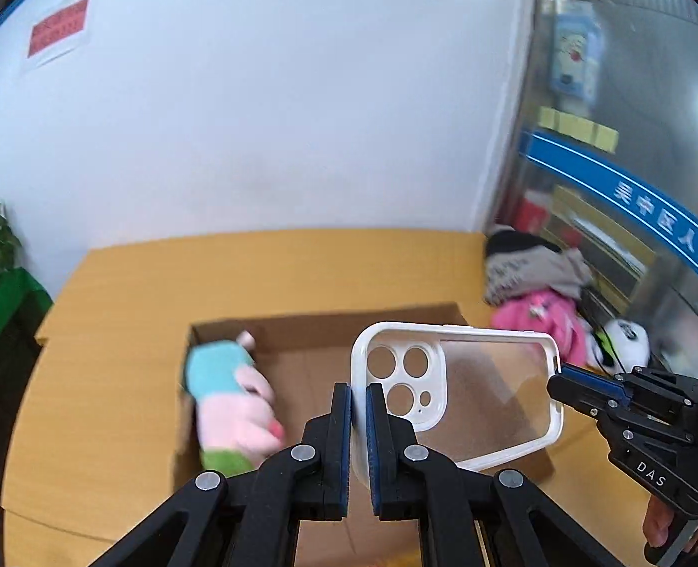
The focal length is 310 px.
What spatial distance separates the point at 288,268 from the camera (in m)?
0.719

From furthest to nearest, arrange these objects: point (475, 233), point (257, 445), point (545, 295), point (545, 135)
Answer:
point (475, 233)
point (545, 135)
point (545, 295)
point (257, 445)

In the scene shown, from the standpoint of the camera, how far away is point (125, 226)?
2.346 ft

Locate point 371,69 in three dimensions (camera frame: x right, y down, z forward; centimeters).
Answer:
(5.8, -57.5, 67.4)

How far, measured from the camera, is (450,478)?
0.061m

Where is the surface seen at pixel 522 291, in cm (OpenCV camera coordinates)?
(40.7, 1.3, 63.7)

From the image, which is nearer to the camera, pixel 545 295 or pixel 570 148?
pixel 545 295

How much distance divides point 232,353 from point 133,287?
43.3cm

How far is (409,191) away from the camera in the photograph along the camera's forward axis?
929 mm

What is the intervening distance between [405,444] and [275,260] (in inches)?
27.39

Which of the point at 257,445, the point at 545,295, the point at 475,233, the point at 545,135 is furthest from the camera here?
the point at 475,233

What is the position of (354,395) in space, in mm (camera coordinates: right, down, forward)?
(2, 45, 118)

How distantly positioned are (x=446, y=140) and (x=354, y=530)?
0.984m

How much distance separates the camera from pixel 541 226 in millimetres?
907

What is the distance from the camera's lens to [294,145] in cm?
75.3

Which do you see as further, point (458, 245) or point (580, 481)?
point (458, 245)

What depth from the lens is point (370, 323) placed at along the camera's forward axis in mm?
497

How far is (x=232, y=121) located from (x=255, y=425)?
70.9 centimetres

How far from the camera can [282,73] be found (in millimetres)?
628

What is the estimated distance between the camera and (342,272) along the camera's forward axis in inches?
28.70

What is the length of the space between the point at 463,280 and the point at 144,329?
76.0cm

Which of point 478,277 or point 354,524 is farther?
point 478,277

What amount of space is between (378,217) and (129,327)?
760 millimetres
